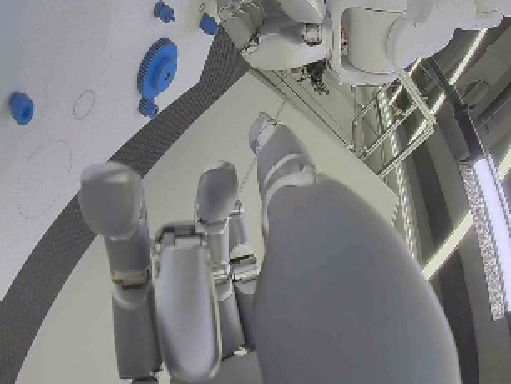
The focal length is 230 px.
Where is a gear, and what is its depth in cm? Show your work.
Pixel: (154, 67)
Edge pixels: (156, 40), (156, 96)
Size in pixels = 96 − 40 = 56 px
Real size ≈ 5.3 cm
Distance from the camera = focal length × real size ÷ size in pixels = 230 × 5.3 ÷ 56 = 21.8 cm
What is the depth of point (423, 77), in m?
3.232
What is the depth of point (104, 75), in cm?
15.2
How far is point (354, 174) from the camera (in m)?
1.260
